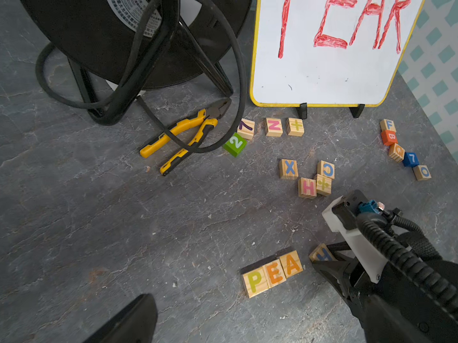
Input: In the photo, does the cube at (235, 144) appear to the left of the hand?
Output: Yes.
Input: fingers to the block at (254, 279) how far
Output: 208 millimetres.
Input: Where's the whiteboard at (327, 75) relative to you, gripper frame, all three ways?
Output: Right: 132 millimetres / up: 80 millimetres / forward: 396 millimetres.
Input: depth of the cube at (235, 144)
Output: 356 millimetres.
